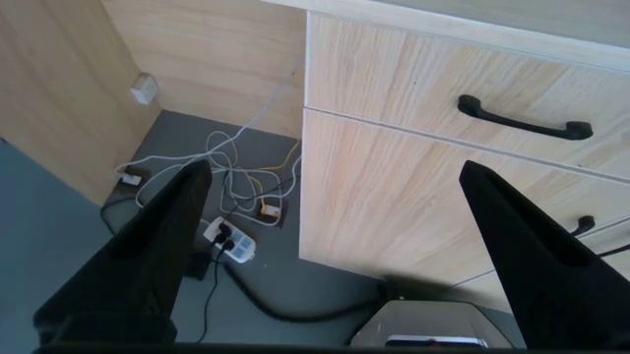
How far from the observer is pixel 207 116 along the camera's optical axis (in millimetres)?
1190

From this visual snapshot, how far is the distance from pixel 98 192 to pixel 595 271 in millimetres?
1209

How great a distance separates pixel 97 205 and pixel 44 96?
1.244 ft

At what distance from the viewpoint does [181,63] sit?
3.234 feet

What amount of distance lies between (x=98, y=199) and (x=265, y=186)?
0.523 meters

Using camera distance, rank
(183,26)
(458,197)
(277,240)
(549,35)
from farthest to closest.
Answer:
(277,240) > (183,26) > (458,197) > (549,35)

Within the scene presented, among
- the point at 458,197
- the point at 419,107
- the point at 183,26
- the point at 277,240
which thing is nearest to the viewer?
the point at 419,107

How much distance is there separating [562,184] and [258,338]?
2.724 ft

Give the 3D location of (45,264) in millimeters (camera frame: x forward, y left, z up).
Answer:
(969, 801, -245)

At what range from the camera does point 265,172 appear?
1124 millimetres

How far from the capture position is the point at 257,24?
80.1 cm

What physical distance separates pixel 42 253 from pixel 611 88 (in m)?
1.311

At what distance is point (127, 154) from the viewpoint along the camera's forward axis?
3.596 feet

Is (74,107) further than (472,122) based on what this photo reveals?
Yes

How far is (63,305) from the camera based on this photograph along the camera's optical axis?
0.069 metres

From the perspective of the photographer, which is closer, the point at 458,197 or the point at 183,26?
the point at 458,197

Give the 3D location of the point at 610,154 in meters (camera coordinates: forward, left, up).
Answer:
(0.344, -0.306, 0.028)

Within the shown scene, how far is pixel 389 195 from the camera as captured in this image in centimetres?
52.3

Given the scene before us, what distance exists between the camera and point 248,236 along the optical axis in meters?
1.027

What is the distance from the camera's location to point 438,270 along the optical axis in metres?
0.799

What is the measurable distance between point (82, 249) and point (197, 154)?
45.0 centimetres

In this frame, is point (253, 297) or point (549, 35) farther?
point (253, 297)

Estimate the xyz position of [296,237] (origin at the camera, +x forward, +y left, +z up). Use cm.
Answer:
(105.9, 6.3, -18.0)
